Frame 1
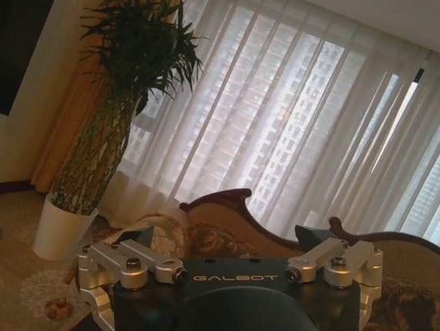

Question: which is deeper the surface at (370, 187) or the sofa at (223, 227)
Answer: surface at (370, 187)

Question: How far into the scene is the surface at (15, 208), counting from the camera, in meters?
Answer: 2.23

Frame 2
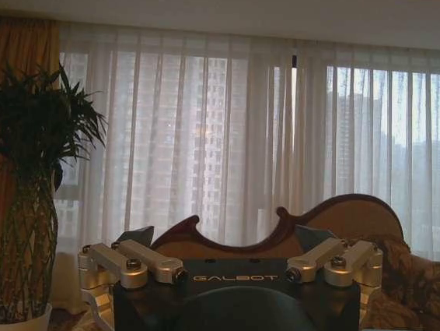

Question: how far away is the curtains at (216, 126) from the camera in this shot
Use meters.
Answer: 2.56

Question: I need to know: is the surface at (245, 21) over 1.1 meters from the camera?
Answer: yes

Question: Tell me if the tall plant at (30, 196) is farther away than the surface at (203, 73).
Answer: no

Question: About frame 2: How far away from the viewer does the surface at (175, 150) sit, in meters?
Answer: 2.52

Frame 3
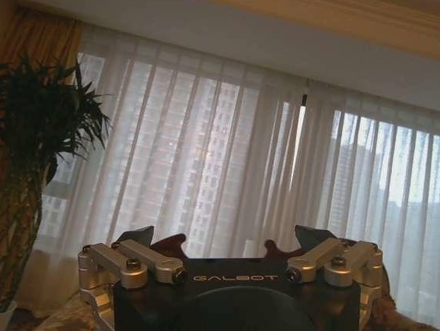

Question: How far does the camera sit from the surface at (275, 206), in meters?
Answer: 2.58

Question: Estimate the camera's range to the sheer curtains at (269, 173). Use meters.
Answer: 2.61

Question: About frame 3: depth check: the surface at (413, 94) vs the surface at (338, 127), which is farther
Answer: surface at (338, 127)

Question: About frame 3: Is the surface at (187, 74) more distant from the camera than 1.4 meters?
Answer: yes

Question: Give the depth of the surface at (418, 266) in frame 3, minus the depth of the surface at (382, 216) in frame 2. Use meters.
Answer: 0.69

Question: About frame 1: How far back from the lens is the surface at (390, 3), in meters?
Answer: 1.82

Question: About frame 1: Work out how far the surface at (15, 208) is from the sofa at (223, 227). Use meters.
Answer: 1.61

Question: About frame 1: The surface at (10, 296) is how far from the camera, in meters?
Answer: 1.46

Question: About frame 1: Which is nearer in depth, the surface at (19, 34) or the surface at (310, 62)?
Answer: surface at (19, 34)

